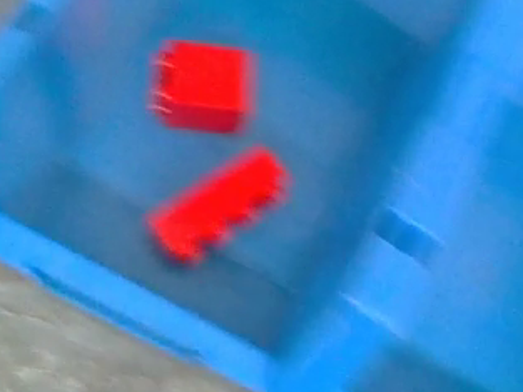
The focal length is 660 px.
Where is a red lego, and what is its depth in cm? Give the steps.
Position in the image: (228, 197)
Edge pixels: (161, 246), (282, 165)
Span in the image = sqrt((282 - 161)**2 + (246 - 165)**2) = 146 px
Physical span ~ 6.7 cm
Depth = focal length * physical span / span in the image = 660 * 6.7 / 146 = 30.3 cm
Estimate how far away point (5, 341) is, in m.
0.287
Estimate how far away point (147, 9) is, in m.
0.305
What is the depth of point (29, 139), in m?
0.255
